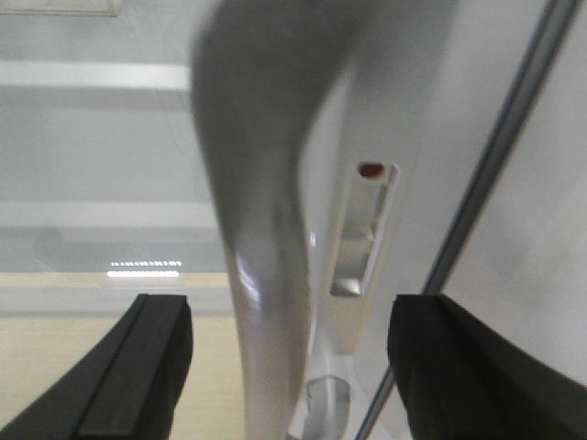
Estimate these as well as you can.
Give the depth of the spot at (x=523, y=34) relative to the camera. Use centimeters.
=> 12.4 centimeters
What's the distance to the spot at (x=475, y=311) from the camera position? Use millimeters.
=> 196 millimeters
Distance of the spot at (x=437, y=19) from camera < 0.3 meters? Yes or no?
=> yes
